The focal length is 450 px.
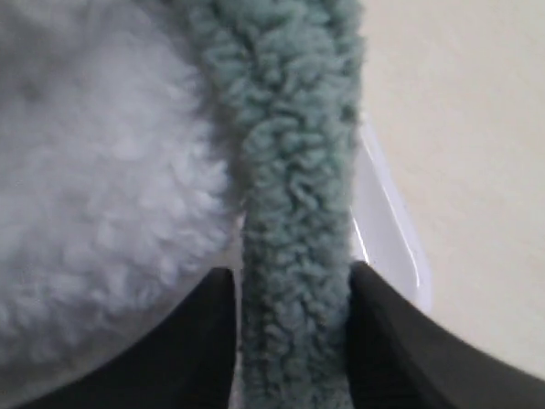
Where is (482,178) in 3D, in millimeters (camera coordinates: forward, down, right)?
(203, -12, 94)

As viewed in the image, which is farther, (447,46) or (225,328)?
(447,46)

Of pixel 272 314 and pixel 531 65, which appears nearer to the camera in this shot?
pixel 272 314

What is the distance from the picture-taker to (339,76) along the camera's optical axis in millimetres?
100

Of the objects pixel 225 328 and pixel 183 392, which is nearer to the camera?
pixel 183 392

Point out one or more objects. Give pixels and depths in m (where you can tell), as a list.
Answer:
- scarf (295, 220): 0.101 m
- white fluff (80, 191)

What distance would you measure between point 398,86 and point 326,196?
138 mm

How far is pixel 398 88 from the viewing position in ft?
0.71

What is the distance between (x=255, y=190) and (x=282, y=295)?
2.4 cm

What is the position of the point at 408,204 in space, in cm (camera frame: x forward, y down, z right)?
(19.0, 0.0, 5.7)

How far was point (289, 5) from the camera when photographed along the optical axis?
0.318ft

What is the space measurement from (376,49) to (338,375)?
0.17 m

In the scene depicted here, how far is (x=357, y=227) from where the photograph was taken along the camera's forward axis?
178 mm

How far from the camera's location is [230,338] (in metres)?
0.11

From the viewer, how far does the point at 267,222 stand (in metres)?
0.10

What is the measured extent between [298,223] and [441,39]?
183mm

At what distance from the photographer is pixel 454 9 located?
0.25 meters

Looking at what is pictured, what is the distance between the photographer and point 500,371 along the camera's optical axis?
6.6cm
